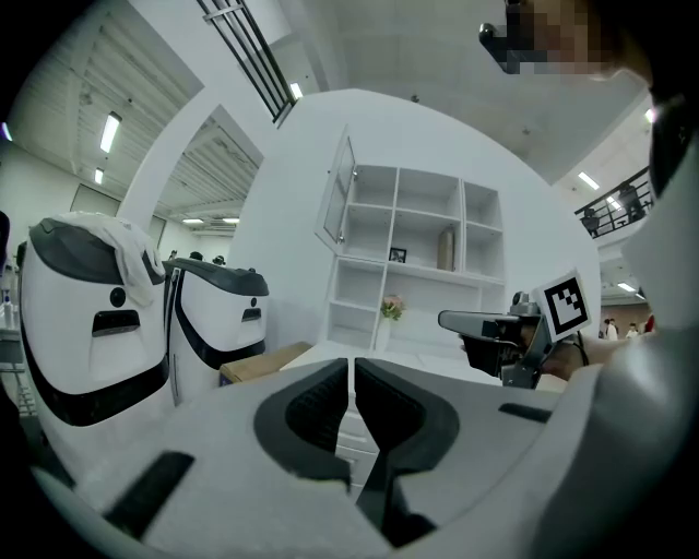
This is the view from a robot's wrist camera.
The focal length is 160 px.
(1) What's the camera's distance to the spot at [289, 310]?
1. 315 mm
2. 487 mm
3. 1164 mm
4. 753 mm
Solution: 3. 1164 mm
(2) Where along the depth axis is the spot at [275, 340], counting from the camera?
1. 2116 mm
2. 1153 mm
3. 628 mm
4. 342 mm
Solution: 2. 1153 mm
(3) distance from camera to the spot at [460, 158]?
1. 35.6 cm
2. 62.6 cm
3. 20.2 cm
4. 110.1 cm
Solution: 4. 110.1 cm
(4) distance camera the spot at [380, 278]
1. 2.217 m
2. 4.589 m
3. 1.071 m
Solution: 3. 1.071 m
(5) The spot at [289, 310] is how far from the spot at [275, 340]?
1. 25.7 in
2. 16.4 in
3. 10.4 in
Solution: 3. 10.4 in
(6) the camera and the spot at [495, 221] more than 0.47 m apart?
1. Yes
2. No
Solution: 1. Yes
